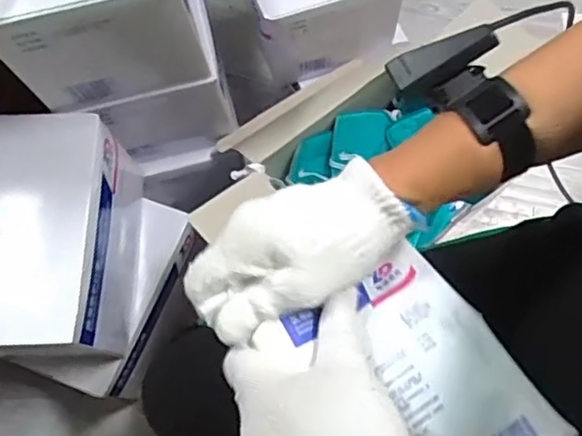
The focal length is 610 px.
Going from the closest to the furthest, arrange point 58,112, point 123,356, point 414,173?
point 414,173, point 58,112, point 123,356

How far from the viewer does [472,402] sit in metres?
0.350

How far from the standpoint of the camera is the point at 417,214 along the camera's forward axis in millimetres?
363

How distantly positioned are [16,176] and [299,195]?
0.494 metres

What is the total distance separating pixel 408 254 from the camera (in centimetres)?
40.5

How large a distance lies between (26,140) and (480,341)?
23.38 inches

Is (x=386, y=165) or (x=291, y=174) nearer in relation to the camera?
(x=386, y=165)

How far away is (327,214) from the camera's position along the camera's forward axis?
1.210 feet

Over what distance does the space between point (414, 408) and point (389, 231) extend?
0.336 ft

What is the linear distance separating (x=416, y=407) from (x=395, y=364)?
2.6 cm

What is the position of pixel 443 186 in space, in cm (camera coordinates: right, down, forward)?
(9.2, -1.9, 36.0)

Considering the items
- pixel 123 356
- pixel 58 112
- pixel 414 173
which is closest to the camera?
pixel 414 173

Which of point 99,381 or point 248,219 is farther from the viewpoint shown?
point 99,381

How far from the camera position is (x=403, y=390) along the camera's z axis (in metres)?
0.356

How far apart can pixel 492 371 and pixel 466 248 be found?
0.573ft

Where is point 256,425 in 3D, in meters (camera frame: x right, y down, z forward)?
(-0.017, 0.110, 0.334)

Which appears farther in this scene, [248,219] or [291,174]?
[291,174]

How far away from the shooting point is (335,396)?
323 mm

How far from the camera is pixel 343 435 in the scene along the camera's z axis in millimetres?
308

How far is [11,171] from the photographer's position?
2.462 feet

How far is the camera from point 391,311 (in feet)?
1.236

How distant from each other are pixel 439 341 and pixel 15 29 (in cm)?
47.9

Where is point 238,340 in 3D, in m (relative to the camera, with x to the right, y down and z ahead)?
(-0.029, 0.071, 0.364)
